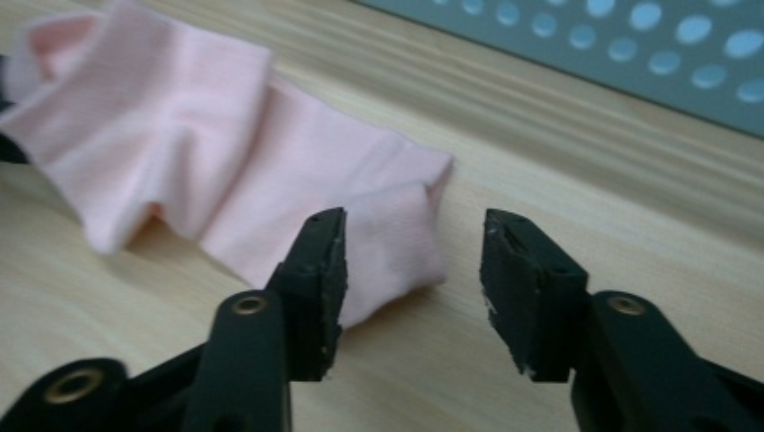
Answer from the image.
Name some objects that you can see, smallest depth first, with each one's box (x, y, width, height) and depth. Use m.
1. gray perforated metal panel: [360, 0, 404, 137], 0.134 m
2. pink cloth: [0, 0, 450, 326], 0.151 m

